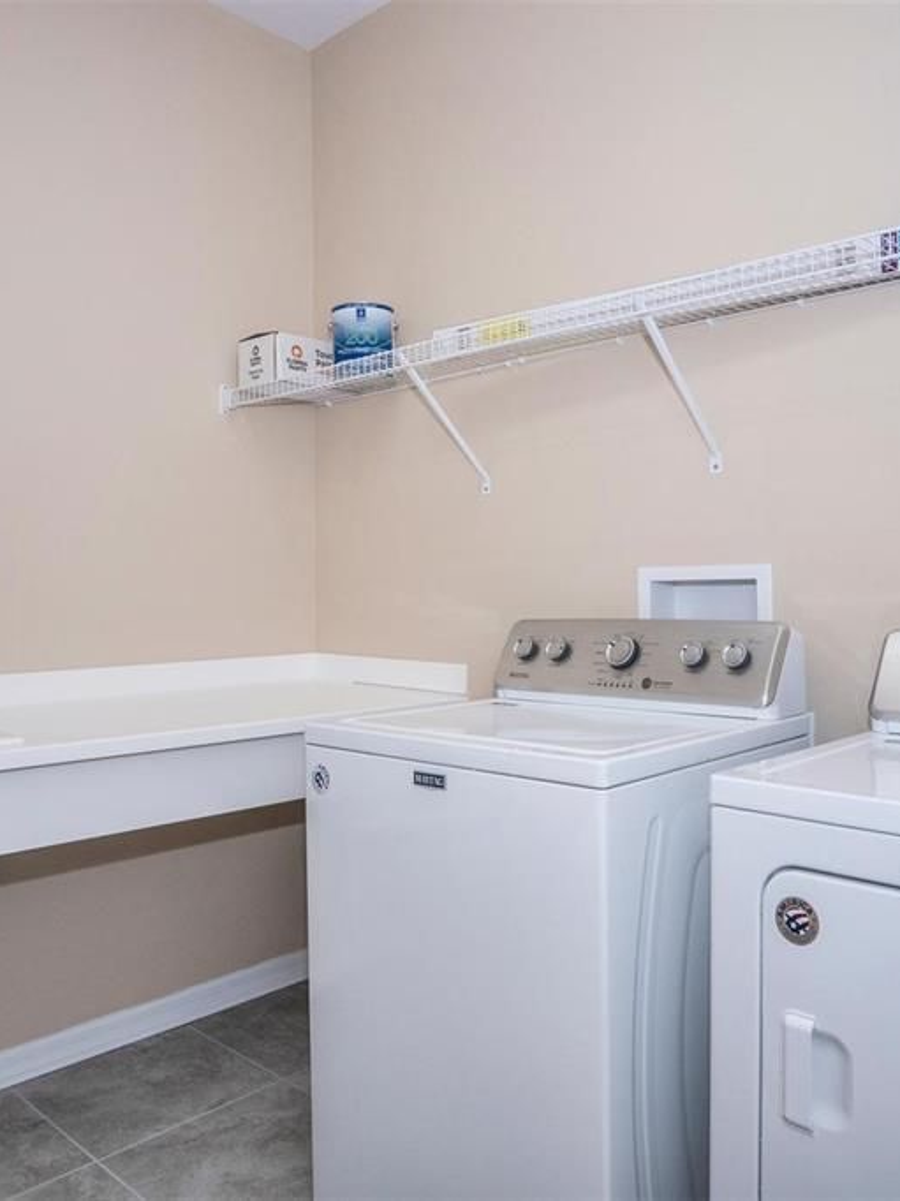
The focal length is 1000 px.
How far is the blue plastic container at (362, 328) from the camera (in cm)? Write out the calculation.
Opposite edges: (328, 332), (396, 332)
Physical size ≈ 15.9 cm
Apparent size = 396 - 328 = 68 px
Depth = focal length × physical size / apparent size = 1000 × 15.9 / 68 = 233.8 cm
